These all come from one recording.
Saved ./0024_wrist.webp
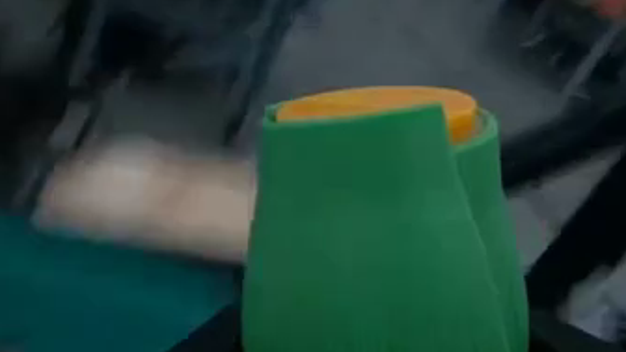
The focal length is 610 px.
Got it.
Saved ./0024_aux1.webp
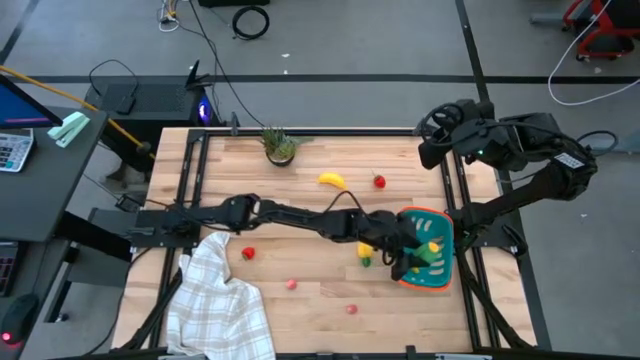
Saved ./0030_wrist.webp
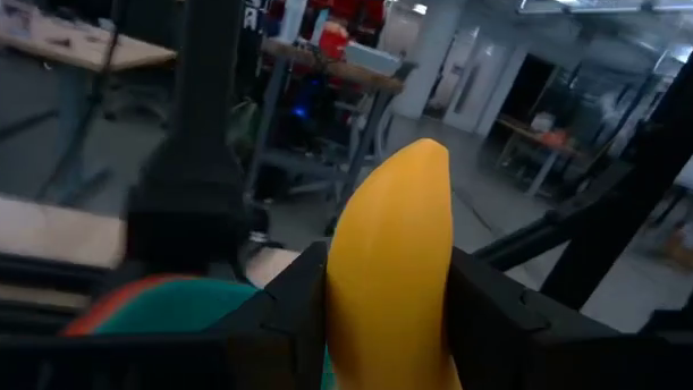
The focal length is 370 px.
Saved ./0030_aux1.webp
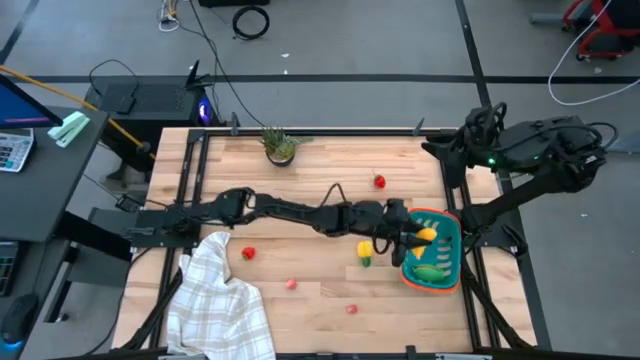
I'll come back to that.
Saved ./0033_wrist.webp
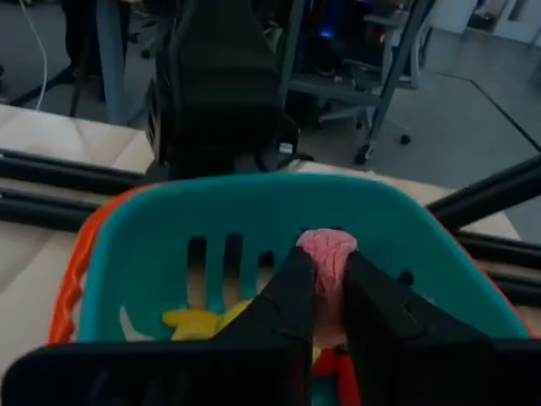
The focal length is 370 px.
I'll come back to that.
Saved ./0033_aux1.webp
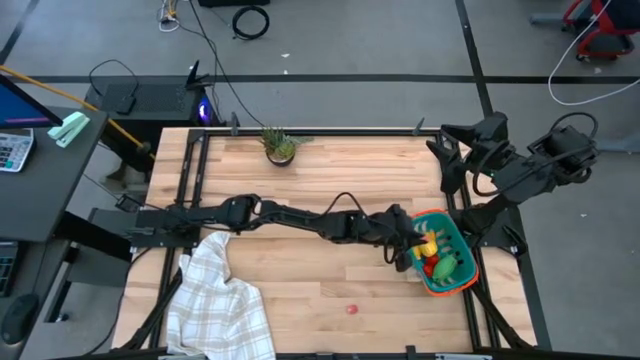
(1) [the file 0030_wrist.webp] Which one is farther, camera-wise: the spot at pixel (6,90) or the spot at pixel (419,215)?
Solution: The spot at pixel (6,90)
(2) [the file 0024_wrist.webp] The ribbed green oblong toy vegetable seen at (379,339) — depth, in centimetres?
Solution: 7.3 cm
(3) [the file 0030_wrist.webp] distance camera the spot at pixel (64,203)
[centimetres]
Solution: 182.0 cm
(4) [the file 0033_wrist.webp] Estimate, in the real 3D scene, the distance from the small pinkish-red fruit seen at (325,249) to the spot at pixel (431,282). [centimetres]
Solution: 17.3 cm
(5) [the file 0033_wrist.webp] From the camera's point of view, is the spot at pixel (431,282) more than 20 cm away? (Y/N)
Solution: Y
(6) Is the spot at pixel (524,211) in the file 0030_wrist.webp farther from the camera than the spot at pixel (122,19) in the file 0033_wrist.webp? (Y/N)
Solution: Y
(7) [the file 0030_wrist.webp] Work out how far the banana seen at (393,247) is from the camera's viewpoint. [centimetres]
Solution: 8.2 cm
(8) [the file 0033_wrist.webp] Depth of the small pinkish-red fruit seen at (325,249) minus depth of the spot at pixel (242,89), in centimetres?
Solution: -12.9 cm
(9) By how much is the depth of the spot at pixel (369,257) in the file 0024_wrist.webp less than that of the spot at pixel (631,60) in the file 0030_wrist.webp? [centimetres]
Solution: 495.7 cm
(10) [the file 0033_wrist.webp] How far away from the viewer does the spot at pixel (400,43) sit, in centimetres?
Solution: 195.4 cm
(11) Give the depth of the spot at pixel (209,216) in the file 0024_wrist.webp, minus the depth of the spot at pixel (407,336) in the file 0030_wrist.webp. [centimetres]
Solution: 36.0 cm
